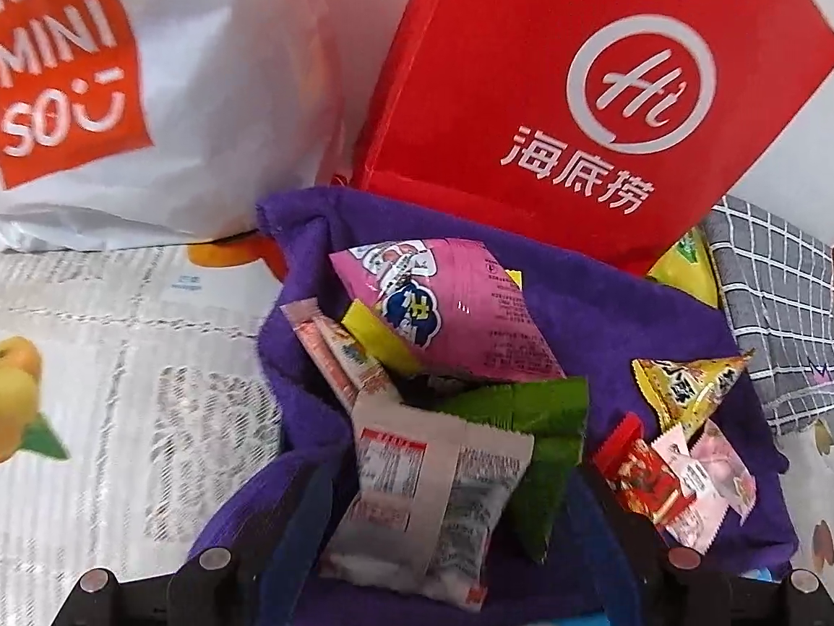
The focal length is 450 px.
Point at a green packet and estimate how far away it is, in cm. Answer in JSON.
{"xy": [528, 410], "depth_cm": 16.7}
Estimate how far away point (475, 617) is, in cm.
13.8
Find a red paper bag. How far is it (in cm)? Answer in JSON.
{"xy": [573, 48], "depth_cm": 16.2}
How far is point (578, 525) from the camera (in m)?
0.10
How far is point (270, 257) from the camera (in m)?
0.22
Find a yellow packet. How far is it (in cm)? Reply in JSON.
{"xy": [686, 388], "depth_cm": 25.9}
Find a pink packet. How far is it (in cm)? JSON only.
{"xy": [457, 301], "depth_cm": 17.4}
